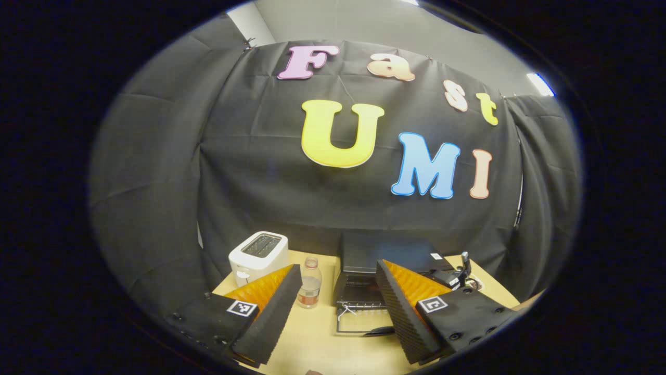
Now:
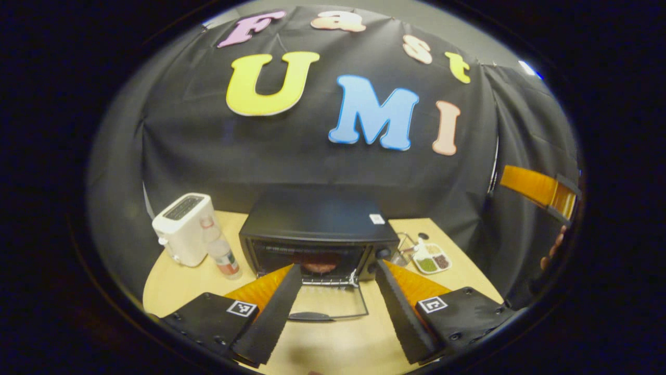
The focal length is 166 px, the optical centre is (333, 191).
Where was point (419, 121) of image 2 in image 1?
[459, 170]
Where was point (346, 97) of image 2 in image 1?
[406, 154]
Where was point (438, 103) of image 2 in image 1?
[474, 151]
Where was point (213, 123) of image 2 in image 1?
[287, 166]
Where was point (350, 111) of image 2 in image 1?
[409, 167]
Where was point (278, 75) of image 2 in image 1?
[350, 127]
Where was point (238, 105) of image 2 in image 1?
[314, 154]
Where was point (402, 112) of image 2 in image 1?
[448, 165]
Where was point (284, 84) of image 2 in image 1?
[357, 138]
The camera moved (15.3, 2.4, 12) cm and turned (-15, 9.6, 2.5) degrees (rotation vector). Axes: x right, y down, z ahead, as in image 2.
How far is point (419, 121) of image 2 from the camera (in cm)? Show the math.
In image 1: (459, 170)
Lens distortion: too large to triangulate
Estimated depth ≈ 60.6 cm
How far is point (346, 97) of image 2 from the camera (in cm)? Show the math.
In image 1: (406, 154)
Lens distortion: too large to triangulate
Estimated depth ≈ 53.2 cm
